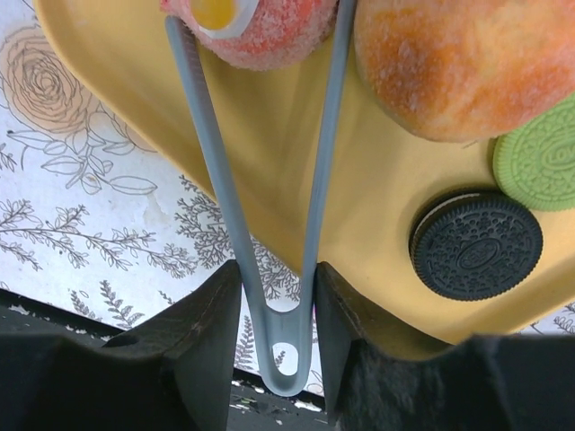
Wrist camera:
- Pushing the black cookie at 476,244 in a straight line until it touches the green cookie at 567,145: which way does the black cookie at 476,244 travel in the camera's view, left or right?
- Right
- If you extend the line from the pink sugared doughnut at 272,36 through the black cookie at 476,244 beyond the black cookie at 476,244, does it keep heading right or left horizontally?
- Right
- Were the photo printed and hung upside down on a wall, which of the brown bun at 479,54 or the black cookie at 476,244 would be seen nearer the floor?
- The brown bun
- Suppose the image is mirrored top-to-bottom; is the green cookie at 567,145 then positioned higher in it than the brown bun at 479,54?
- Yes
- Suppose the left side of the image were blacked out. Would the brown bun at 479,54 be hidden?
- No
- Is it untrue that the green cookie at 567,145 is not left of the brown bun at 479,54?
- No
